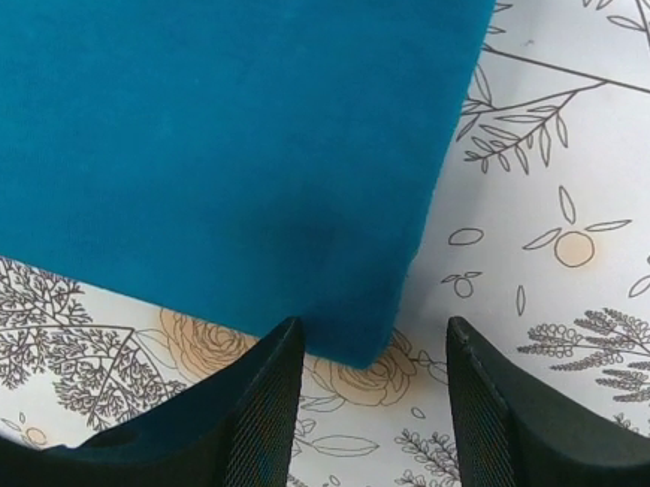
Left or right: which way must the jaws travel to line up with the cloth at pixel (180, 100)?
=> Left
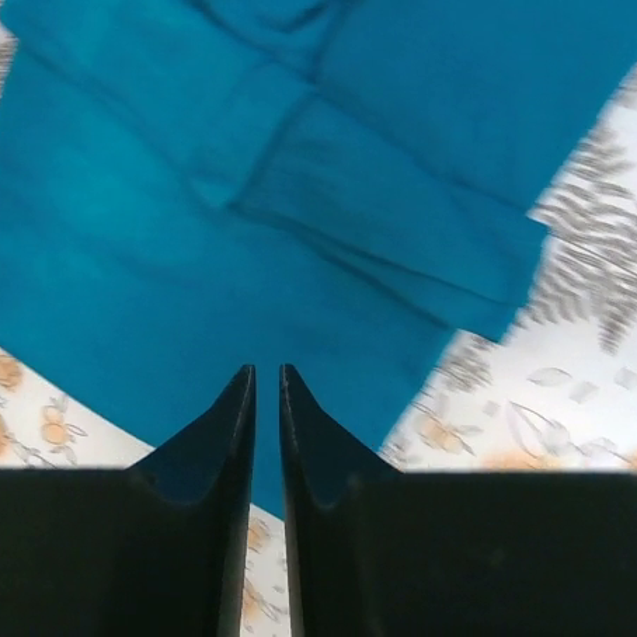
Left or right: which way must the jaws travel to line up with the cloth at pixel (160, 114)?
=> Left
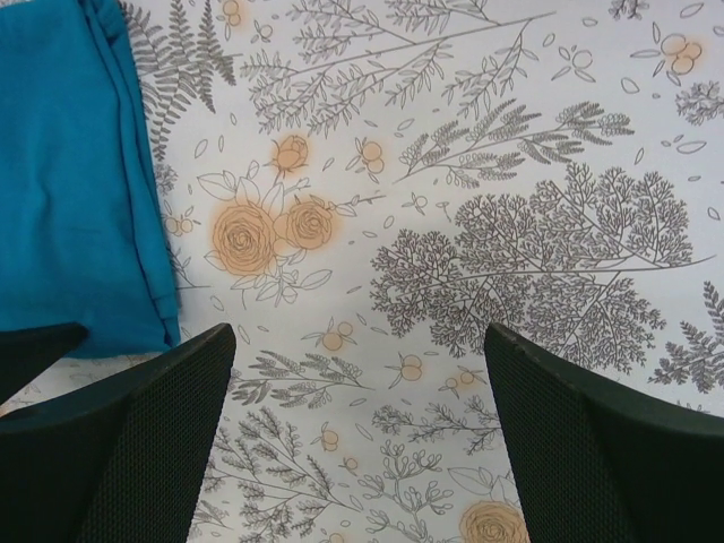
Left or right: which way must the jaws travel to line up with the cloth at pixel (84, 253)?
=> Left
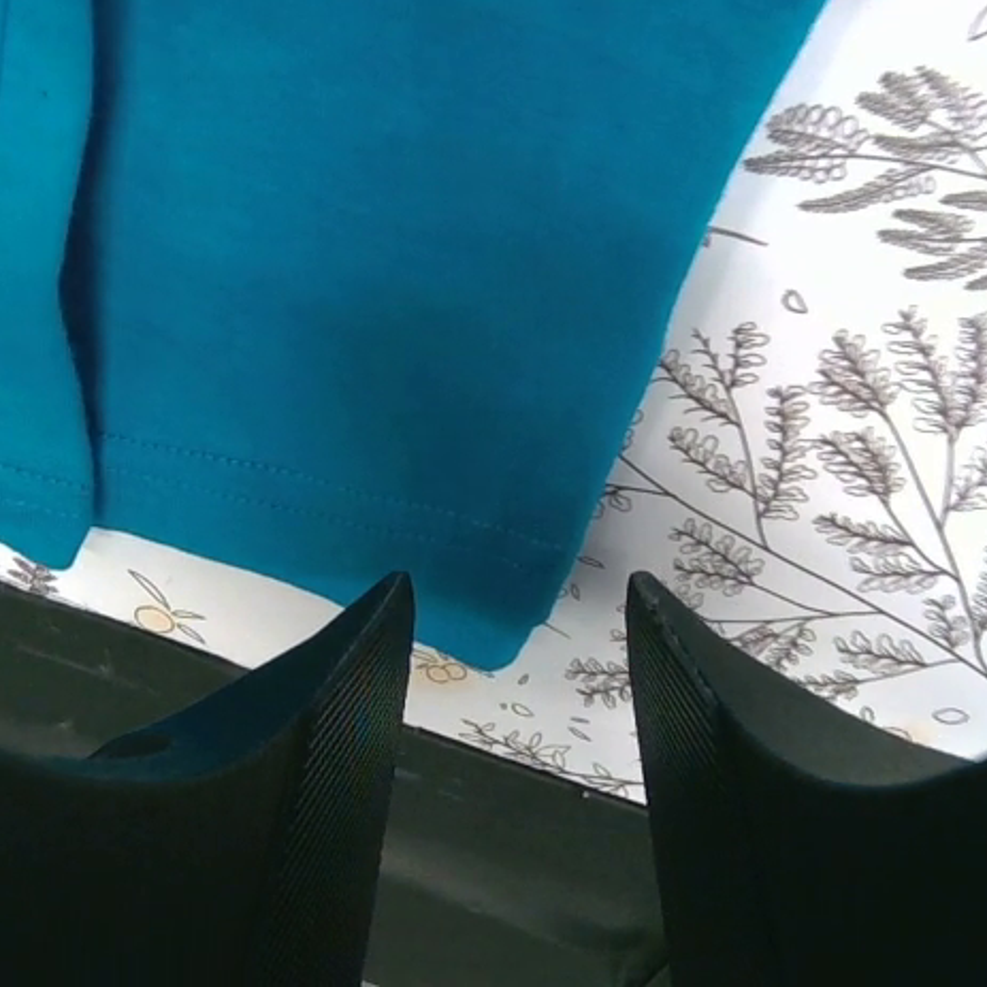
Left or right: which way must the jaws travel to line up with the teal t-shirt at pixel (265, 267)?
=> Left
